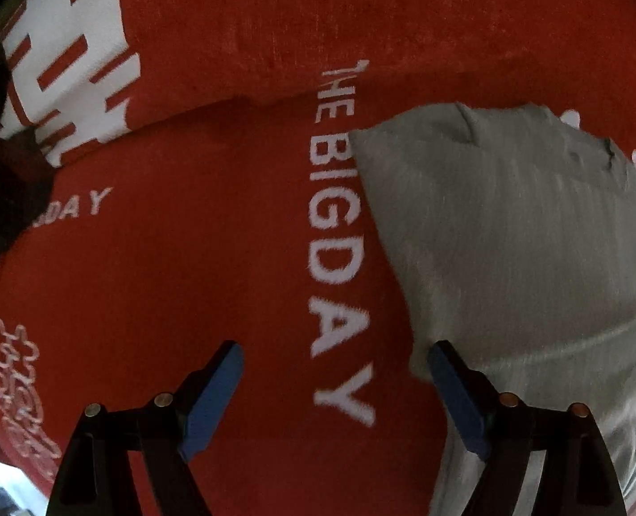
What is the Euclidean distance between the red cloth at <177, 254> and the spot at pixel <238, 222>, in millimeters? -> Straight line: 48mm.
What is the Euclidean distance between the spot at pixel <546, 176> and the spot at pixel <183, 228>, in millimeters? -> Straight line: 275mm.
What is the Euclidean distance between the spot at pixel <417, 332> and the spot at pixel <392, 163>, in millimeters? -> Straight line: 104mm.
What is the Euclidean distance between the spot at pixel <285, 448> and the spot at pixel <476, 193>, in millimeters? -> Straight line: 194mm.
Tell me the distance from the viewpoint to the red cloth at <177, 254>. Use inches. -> The camera is 6.7in from the red cloth at <177, 254>.
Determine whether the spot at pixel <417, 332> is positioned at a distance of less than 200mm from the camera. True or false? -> true
